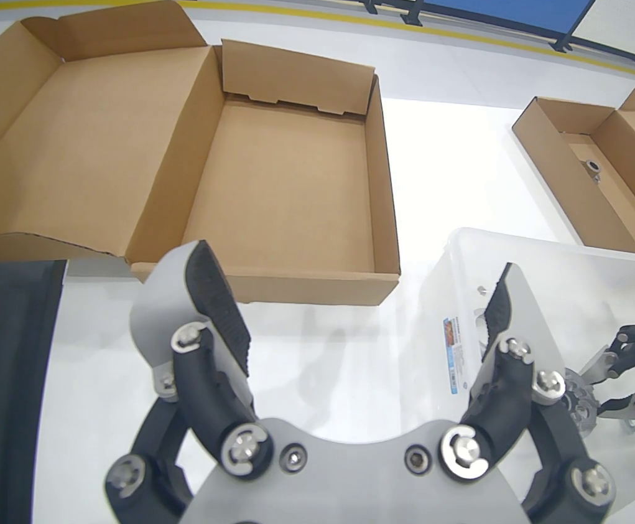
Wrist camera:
Between point [105, 191] and point [532, 196], the one that comes first in depth is point [105, 191].
The image puts point [37, 17] at a depth of 35 cm.
By my estimate, point [418, 28] is 165 cm from the camera.
